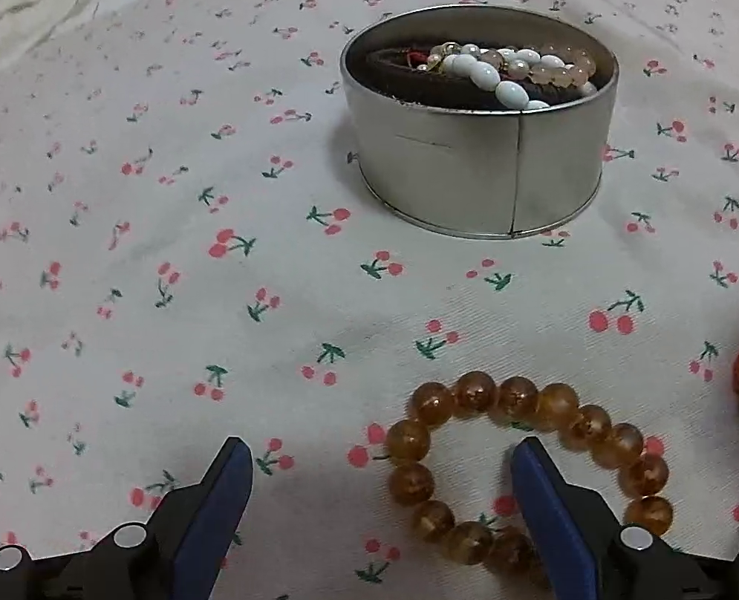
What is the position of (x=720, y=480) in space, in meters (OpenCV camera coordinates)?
(0.103, 0.051, 0.097)

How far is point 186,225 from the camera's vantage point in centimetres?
17.1

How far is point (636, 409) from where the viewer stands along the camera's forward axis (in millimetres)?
111

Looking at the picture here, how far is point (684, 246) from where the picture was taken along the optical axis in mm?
129

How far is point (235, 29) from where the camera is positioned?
0.26m

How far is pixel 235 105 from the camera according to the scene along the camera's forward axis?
0.21m

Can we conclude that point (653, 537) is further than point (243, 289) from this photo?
No

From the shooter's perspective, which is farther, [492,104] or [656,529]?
[492,104]

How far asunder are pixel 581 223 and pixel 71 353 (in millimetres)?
199

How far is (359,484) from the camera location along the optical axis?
118 millimetres

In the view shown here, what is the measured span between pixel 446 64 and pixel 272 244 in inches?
3.32

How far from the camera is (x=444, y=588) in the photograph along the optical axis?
100 mm

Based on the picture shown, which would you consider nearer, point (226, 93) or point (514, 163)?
point (514, 163)

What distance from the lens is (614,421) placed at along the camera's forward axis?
11.1cm

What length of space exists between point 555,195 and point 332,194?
8.0cm

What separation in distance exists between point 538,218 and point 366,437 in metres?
0.09

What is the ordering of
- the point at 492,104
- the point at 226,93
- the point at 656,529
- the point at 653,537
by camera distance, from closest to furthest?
the point at 653,537 → the point at 656,529 → the point at 492,104 → the point at 226,93

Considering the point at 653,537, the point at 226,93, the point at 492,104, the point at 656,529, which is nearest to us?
the point at 653,537

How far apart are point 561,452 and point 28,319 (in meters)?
0.22

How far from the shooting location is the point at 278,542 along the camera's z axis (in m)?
0.11

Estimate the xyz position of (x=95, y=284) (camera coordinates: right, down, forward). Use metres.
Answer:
(-0.116, -0.008, 0.170)

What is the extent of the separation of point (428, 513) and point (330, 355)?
0.175 ft

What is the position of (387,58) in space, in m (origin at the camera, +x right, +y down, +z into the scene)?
(0.006, -0.093, 0.159)
